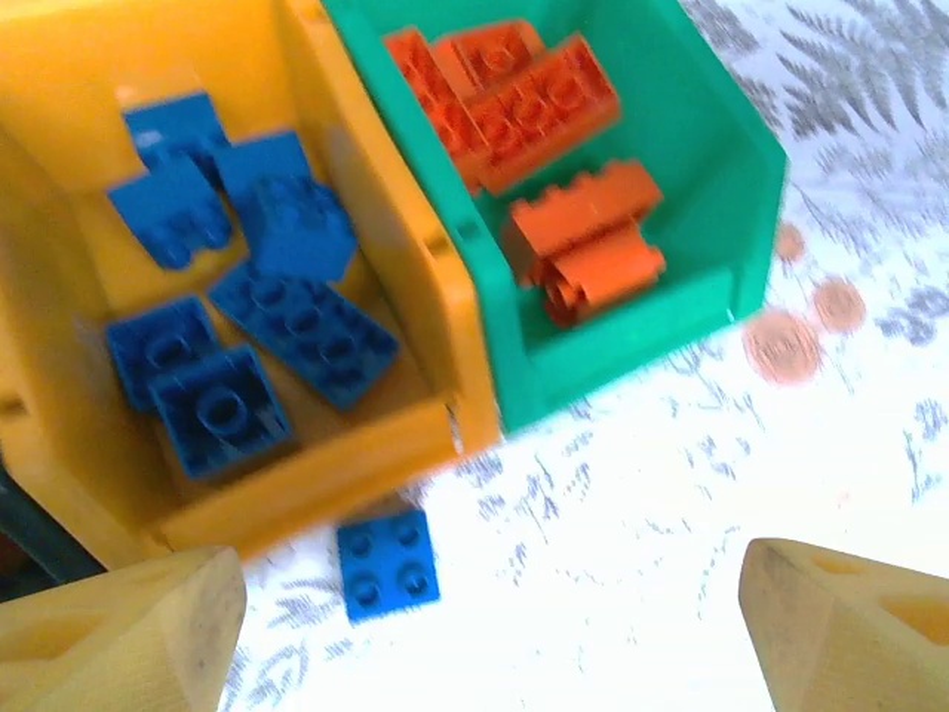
1. Please check if the single blue brick's width goes beyond 1 cm.
Yes
2. How far is the single blue brick from me, looking through this camera, in cm? Round it. Number only.
19
3. What distance is the yellow-orange bin from the camera at, in cm? Round it. Number only.
17
